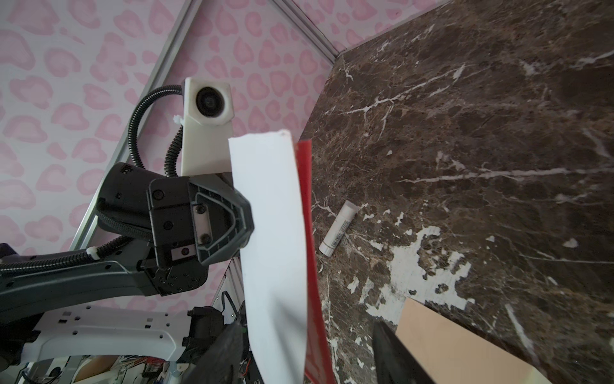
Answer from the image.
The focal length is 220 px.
If someone at the camera is told to take the leftmost of the two, which do they pick, the peach envelope @ (458, 349) or the white glue stick @ (338, 228)?
the white glue stick
Which direction, right or left, would the white glue stick @ (338, 228) need to go to end up on the other side of the peach envelope @ (458, 349) as seen by the camera?
right
If a background remover erased everything farther away than the nearer of the peach envelope @ (458, 349) and the white glue stick @ (338, 228), would the peach envelope @ (458, 349) survive?
yes
